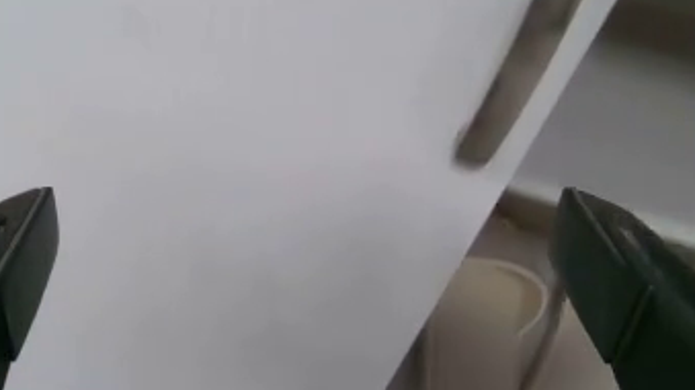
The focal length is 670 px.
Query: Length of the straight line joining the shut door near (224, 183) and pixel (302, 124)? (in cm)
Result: That's roughly 4.8 centimetres.
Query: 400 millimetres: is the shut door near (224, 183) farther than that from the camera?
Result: nope
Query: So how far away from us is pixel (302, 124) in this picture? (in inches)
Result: Looks like 10.1 inches.
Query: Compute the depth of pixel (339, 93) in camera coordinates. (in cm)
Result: About 24.6 centimetres from the camera.
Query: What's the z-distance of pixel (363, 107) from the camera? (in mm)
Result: About 248 millimetres.
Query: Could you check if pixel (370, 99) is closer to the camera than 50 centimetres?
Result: yep
